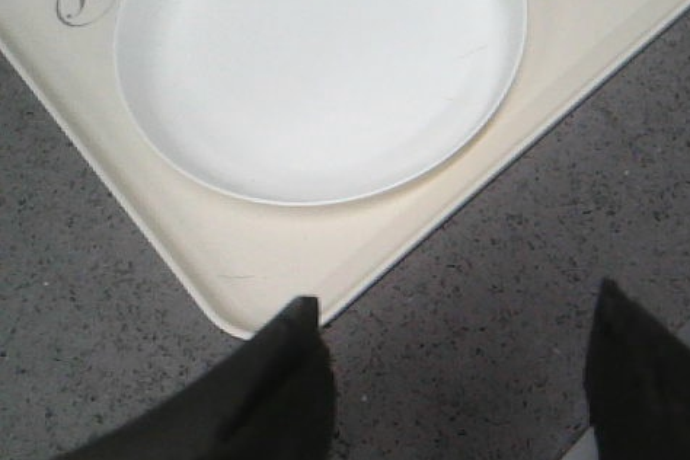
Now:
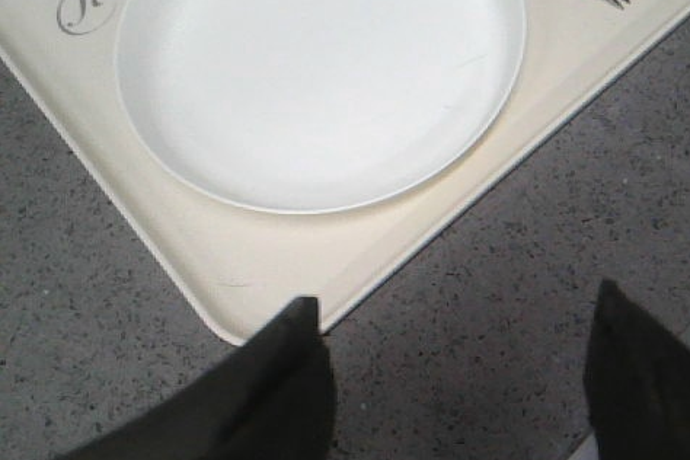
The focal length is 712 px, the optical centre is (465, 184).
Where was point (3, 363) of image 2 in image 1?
[4, 354]
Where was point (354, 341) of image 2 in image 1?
[355, 332]
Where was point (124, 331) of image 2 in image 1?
[125, 322]
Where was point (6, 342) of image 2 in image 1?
[7, 334]
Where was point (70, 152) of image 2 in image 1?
[70, 143]
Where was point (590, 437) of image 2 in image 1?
[590, 431]
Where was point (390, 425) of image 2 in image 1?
[391, 417]
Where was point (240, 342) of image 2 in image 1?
[241, 335]
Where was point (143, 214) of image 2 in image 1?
[143, 206]
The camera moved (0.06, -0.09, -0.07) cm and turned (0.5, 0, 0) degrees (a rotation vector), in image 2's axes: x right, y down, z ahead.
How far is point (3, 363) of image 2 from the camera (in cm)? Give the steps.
In image 1: (4, 354)
Lens distortion: small
Without the rotation = (4, 354) rotated by (-0.5, 0, 0) degrees = (3, 361)
Parallax in y = 361 - 363 = -2 px, too small to triangulate
Estimated depth ≈ 28.6 cm
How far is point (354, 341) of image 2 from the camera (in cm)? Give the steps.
In image 1: (355, 332)
Lens distortion: small
Without the rotation = (355, 332) rotated by (-0.5, 0, 0) degrees = (355, 338)
Parallax in y = 338 - 341 = -3 px, too small to triangulate
Estimated depth ≈ 28.3 cm
